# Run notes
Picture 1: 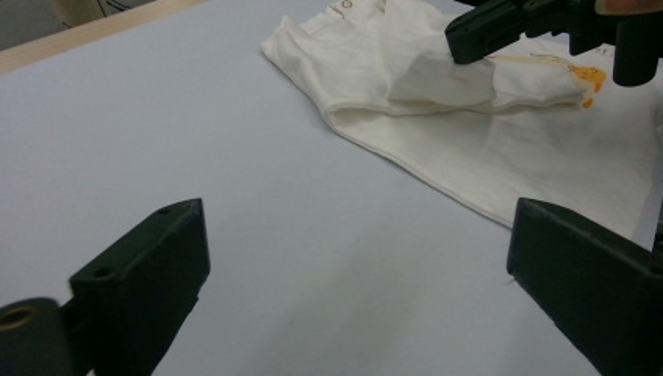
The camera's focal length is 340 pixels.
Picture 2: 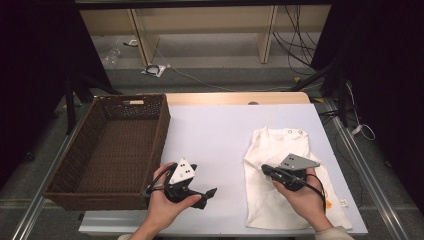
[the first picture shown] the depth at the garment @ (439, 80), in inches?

10.2 inches

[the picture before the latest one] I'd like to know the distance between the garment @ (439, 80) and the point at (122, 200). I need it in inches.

9.5 inches

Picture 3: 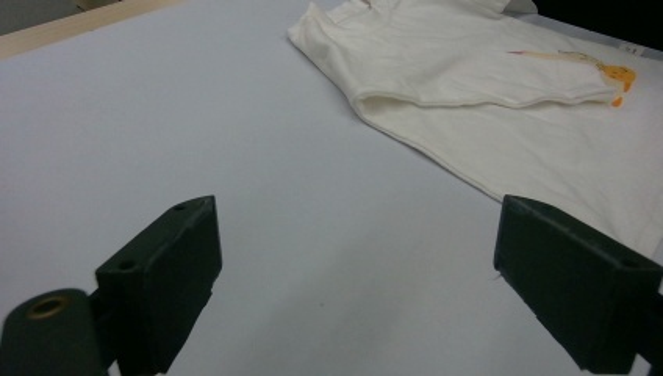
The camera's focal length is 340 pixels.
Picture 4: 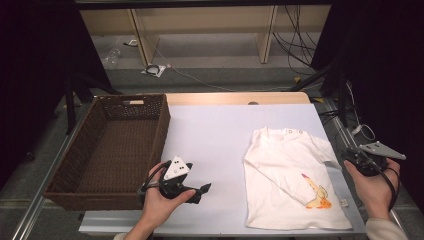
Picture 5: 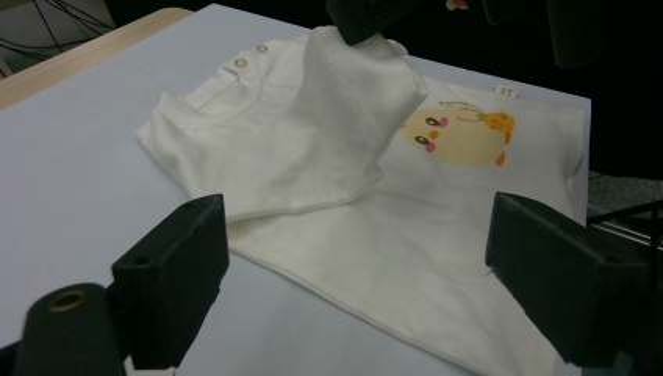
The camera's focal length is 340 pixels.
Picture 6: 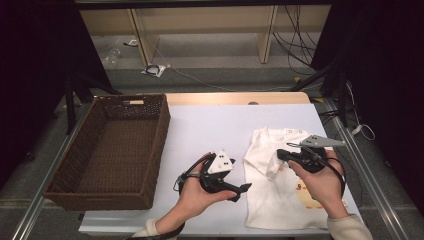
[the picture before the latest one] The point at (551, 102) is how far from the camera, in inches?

13.7 inches

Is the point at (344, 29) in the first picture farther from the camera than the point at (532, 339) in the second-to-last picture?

yes

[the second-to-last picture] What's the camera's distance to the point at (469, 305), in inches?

8.0 inches

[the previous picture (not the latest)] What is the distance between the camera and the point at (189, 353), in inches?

7.3 inches

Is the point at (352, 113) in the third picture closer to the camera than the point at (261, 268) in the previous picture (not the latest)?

no

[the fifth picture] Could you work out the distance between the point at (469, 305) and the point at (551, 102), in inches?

10.3 inches

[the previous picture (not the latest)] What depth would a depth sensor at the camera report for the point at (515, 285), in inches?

3.5 inches

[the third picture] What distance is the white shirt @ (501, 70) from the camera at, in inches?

12.8 inches

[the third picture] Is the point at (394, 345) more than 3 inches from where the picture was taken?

yes

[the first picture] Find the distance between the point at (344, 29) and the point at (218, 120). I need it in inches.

7.4 inches

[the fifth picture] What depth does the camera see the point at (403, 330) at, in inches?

7.6 inches

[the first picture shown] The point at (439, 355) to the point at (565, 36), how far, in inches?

15.9 inches

